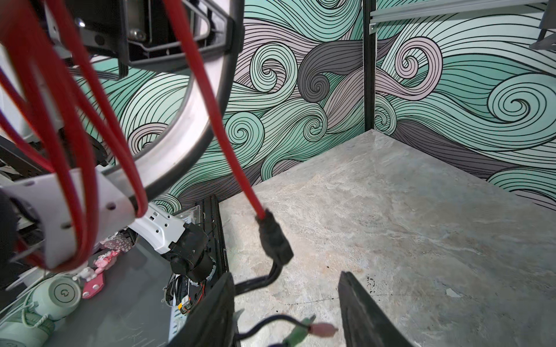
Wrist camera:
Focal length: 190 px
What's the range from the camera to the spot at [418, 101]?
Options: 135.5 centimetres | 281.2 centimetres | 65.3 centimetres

65.3 centimetres

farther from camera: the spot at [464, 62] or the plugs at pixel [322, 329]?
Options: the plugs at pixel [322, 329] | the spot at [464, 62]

the spot at [464, 62]

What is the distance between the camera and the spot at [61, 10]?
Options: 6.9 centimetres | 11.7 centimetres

6.9 centimetres

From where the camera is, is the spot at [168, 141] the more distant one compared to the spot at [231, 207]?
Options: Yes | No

No

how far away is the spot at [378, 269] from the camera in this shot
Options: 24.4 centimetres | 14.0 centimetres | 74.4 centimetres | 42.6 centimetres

42.6 centimetres

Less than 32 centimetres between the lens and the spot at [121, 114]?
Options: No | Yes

No

